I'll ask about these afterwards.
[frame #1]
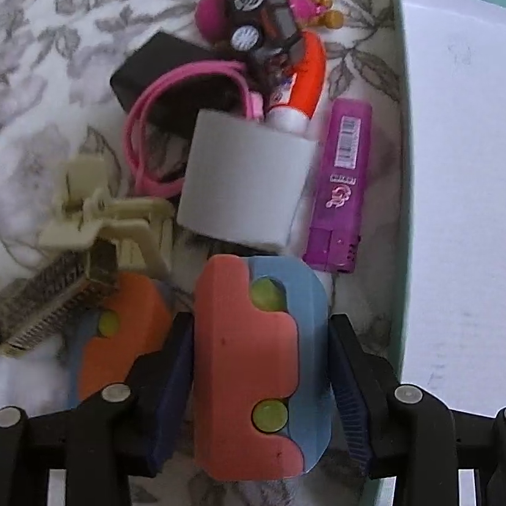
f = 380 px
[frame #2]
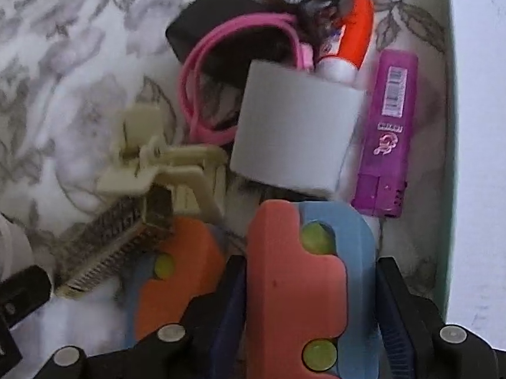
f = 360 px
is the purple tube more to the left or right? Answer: Right.
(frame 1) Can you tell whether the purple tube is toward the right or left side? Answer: Right.
